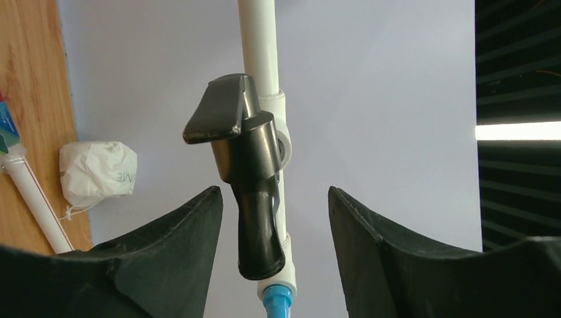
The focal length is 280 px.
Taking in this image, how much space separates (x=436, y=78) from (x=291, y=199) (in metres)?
0.46

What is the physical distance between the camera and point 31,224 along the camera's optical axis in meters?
0.45

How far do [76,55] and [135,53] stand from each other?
0.12 m

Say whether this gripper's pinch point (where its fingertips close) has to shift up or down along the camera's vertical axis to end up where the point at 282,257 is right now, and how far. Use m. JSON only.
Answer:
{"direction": "down", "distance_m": 0.024}

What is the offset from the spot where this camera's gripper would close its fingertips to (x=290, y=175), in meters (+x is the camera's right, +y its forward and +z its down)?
(0.037, 0.524, 0.026)

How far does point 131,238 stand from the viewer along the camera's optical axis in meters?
0.08

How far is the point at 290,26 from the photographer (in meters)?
0.64

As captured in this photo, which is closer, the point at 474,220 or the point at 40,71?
the point at 40,71

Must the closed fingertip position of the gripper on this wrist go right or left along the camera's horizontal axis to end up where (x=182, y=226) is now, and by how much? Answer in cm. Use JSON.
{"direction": "left", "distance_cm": 2.4}

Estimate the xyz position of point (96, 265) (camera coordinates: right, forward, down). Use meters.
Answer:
(-0.030, 0.046, 0.018)

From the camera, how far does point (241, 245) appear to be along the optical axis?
0.384ft

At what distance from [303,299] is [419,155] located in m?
0.46

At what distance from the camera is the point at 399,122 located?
0.69 meters

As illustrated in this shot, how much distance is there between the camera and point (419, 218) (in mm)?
716

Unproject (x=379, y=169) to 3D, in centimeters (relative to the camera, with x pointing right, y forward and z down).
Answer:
(24.9, 69.4, 3.1)

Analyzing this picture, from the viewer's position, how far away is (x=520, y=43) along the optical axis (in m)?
1.75

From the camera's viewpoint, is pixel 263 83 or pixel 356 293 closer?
pixel 356 293

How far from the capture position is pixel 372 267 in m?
0.08

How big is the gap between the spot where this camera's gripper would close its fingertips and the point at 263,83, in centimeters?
9.3

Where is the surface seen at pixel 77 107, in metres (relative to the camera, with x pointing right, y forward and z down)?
(-0.430, 0.604, -0.107)

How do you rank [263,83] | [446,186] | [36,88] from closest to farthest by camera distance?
[263,83]
[36,88]
[446,186]

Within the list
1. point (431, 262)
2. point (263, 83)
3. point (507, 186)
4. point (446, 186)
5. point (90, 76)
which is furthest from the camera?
point (507, 186)

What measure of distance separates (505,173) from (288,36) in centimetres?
220.1

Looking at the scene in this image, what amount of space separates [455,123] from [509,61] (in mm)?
1658

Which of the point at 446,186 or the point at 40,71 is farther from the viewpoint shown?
the point at 446,186

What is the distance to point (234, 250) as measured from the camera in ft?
2.20

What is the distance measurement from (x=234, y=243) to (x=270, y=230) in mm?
584
